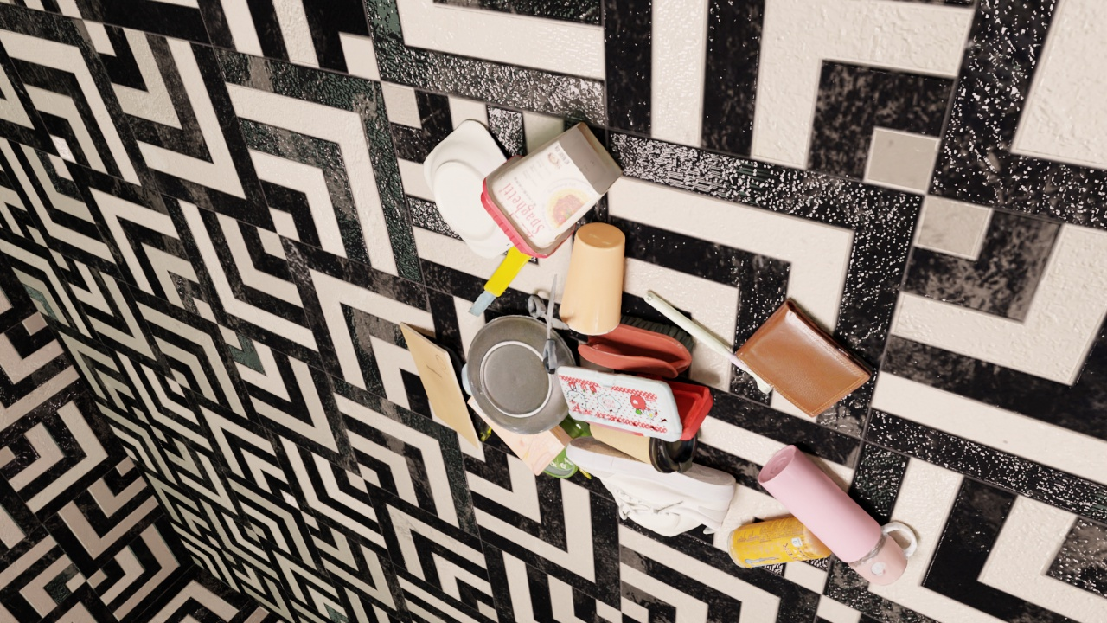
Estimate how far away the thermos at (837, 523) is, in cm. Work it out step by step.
Edges: (763, 465), (906, 566)
Actual span parallel to the image plane ≈ 21.8 cm
Span in the image = √((906 - 763)² + (566 - 465)²) = 175 px
Focal length ≈ 790 px
Depth = focal length × actual span / span in the image = 790 × 21.8 / 175 = 98.4 cm
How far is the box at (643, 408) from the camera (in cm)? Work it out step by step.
Edges: (559, 384), (711, 407)
Actual span parallel to the image plane ≈ 19.7 cm
Span in the image = √((711 - 559)² + (407 - 384)²) = 154 px
Depth = focal length × actual span / span in the image = 790 × 19.7 / 154 = 101.1 cm
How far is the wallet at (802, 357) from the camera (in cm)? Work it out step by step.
Edges: (761, 325), (843, 398)
Actual span parallel to the image plane ≈ 12.4 cm
Span in the image = √((843 - 761)² + (398 - 325)²) = 110 px
Depth = focal length × actual span / span in the image = 790 × 12.4 / 110 = 89.1 cm
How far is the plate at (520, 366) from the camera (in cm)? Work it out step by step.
Edges: (516, 315), (516, 433)
Actual span parallel to the image plane ≈ 16.9 cm
Span in the image = 433 - 315 = 118 px
Depth = focal length × actual span / span in the image = 790 × 16.9 / 118 = 113.1 cm
